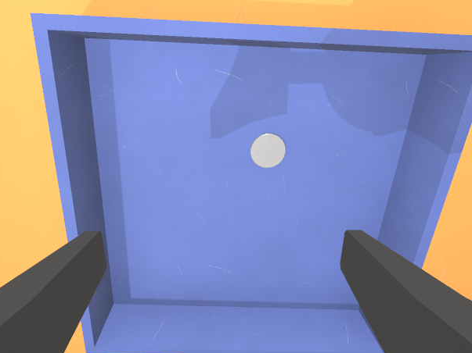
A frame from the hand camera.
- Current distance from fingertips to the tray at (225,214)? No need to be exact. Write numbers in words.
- eleven centimetres
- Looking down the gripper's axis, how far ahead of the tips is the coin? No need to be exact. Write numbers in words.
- ten centimetres
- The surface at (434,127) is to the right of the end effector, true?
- yes
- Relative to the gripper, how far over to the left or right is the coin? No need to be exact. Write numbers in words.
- right: three centimetres
